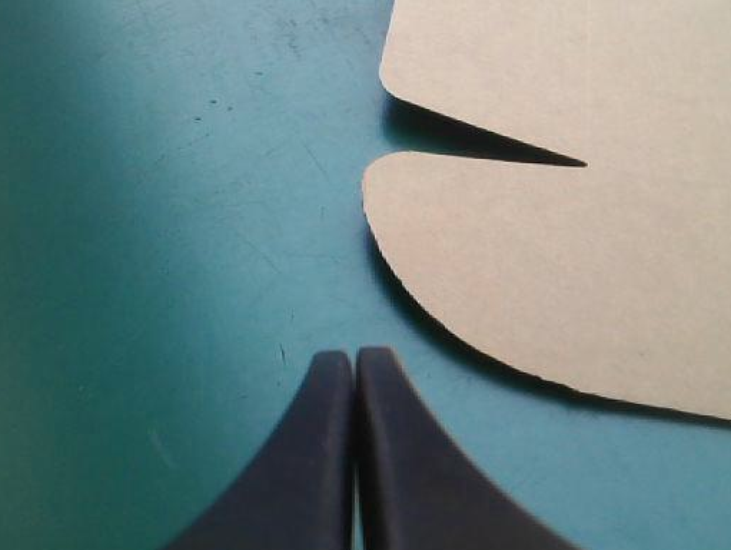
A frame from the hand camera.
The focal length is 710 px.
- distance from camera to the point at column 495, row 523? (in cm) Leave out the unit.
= 7.1
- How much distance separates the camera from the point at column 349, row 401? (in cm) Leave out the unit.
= 9.9
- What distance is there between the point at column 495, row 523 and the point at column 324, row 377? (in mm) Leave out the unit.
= 39
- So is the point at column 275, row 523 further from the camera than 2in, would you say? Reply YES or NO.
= YES
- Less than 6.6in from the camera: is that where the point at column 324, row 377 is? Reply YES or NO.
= YES
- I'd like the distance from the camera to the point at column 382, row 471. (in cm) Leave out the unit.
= 8.2
